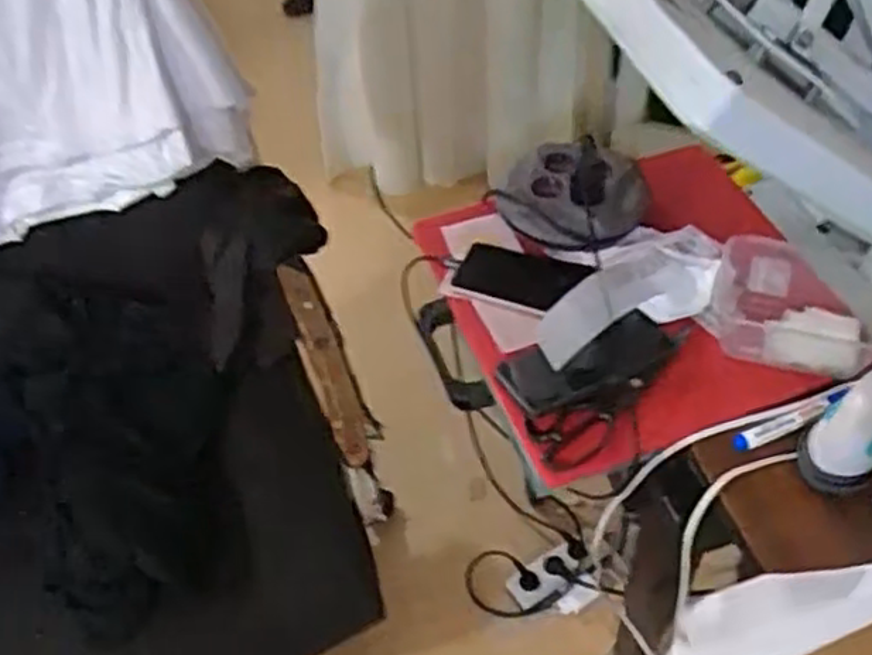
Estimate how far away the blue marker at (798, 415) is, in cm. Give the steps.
Edge pixels: (733, 446), (848, 390)
Physical size parallel to the image plane ≈ 12.1 cm
Size in pixels = sqrt((848 - 733)^2 + (446 - 390)^2) = 128 px
Focal length ≈ 900 px
Depth = focal length * physical size / size in pixels = 900 * 12.1 / 128 = 85.1 cm
